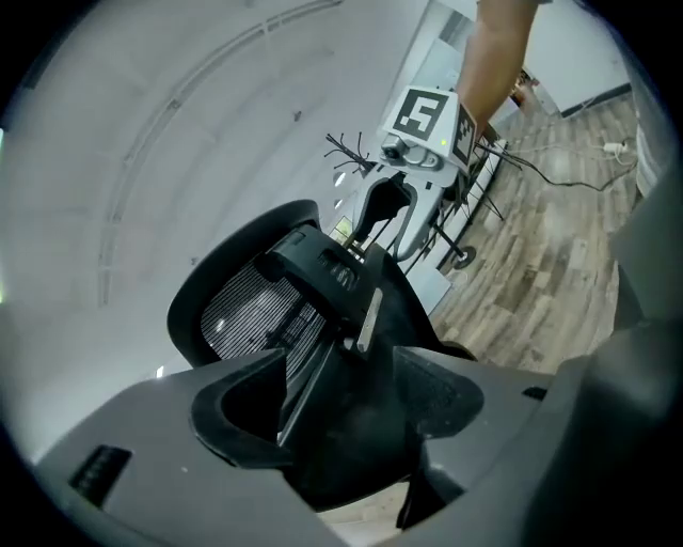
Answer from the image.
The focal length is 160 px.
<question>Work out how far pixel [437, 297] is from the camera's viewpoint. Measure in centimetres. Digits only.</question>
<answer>195.2</answer>
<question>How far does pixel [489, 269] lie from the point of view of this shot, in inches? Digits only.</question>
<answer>59.5</answer>
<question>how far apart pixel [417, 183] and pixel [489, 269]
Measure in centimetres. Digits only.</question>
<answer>211.7</answer>
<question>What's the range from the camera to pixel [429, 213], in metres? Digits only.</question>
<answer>0.160</answer>
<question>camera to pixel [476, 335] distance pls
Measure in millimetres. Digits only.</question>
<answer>1209</answer>
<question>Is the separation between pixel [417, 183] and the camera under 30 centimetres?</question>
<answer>Yes.</answer>
